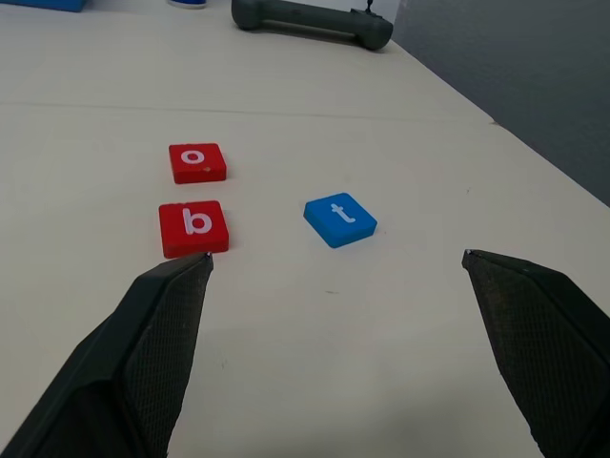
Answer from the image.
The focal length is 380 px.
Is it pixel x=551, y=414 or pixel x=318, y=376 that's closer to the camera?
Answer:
pixel x=551, y=414
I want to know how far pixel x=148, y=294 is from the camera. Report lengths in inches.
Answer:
2.8
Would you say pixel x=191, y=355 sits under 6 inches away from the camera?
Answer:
yes
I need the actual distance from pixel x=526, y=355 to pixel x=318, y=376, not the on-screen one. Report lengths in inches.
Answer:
3.3
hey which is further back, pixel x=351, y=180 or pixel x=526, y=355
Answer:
pixel x=351, y=180
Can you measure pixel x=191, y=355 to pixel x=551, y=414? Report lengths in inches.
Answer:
2.9
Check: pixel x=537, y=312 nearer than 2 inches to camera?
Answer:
no
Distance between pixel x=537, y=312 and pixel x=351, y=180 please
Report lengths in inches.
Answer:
7.8
